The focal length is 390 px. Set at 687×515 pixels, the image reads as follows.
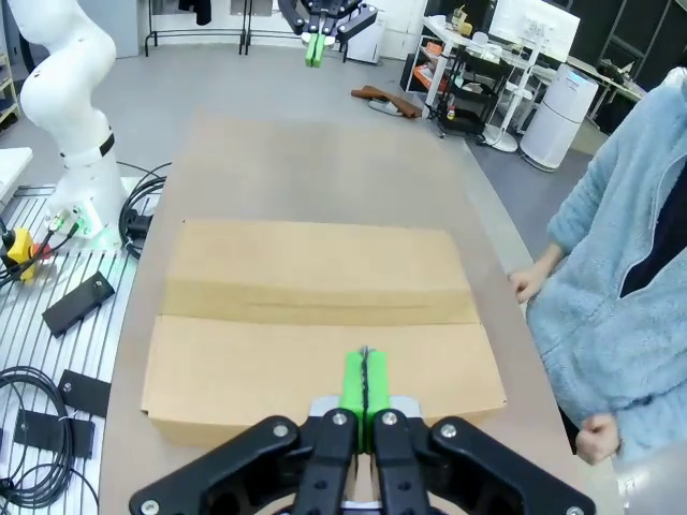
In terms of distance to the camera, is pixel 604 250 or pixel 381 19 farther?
pixel 381 19

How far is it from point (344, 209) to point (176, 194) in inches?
11.65

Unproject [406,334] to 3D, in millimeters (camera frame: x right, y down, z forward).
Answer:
(66, 71, 393)

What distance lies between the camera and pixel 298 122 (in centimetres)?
83.8

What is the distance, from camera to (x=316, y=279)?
422mm

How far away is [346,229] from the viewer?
48.4 cm

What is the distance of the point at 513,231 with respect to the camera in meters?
2.207

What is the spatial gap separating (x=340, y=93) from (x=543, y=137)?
1.717 m

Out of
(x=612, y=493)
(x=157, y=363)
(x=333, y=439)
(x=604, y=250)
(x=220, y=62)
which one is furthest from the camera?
(x=220, y=62)

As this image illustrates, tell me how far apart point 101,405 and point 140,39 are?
380.3cm

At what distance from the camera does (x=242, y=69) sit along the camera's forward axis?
3027mm

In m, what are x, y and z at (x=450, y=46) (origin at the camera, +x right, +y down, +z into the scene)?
(0.799, -1.644, 2.452)

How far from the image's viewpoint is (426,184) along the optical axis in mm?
757

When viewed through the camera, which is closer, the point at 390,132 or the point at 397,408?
the point at 397,408

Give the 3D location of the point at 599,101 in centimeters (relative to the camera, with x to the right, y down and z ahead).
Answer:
(361.9, -233.8, 418.2)

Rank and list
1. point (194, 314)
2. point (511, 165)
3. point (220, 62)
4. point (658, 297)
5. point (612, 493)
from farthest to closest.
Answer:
point (220, 62) → point (511, 165) → point (612, 493) → point (658, 297) → point (194, 314)

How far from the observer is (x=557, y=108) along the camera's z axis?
2.469 meters

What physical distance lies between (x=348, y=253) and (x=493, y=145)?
2.884m

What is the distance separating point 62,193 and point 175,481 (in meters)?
0.795

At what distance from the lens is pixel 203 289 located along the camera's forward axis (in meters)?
0.384

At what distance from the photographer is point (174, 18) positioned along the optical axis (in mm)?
3010

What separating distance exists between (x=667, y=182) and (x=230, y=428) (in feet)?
1.949
